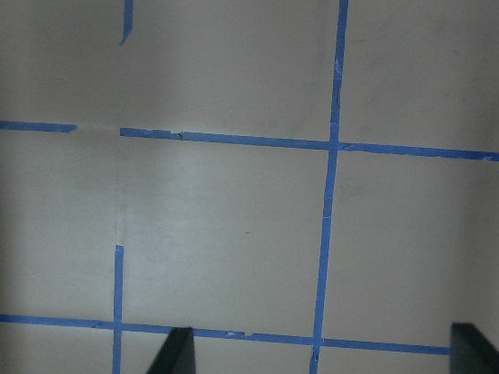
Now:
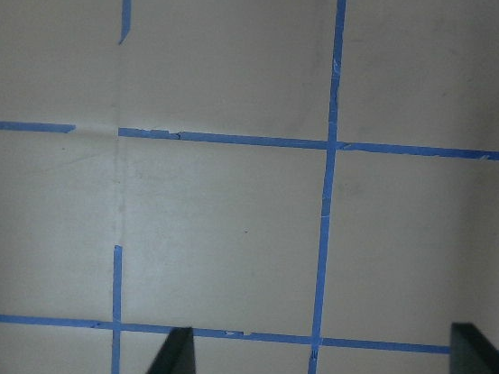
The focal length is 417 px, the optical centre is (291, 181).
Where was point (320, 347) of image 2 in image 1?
[321, 348]
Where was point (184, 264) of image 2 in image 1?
[185, 264]
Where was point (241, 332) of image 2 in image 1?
[242, 333]
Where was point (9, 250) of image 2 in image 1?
[10, 249]
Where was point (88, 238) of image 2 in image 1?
[90, 238]
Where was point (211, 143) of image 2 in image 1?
[213, 144]
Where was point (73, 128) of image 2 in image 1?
[75, 128]
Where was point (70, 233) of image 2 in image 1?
[72, 233]
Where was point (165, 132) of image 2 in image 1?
[167, 132]
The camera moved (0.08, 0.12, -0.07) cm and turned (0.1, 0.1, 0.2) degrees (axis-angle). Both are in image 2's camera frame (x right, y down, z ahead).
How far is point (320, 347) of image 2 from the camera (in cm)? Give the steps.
Same point in image 1: (321, 348)
Lens distortion: small
Without the rotation = (321, 348) rotated by (-0.1, -0.1, -0.2) degrees = (321, 349)
Shift in y = 349 - 347 = 2 px, too small to triangulate
Estimated depth ≈ 51.7 cm
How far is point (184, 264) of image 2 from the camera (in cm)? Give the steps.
Same point in image 1: (185, 264)
Lens distortion: small
Without the rotation = (185, 264) rotated by (-0.1, -0.1, -0.2) degrees = (184, 265)
Shift in y = 265 - 264 = 1 px, too small to triangulate
Estimated depth ≈ 50.8 cm
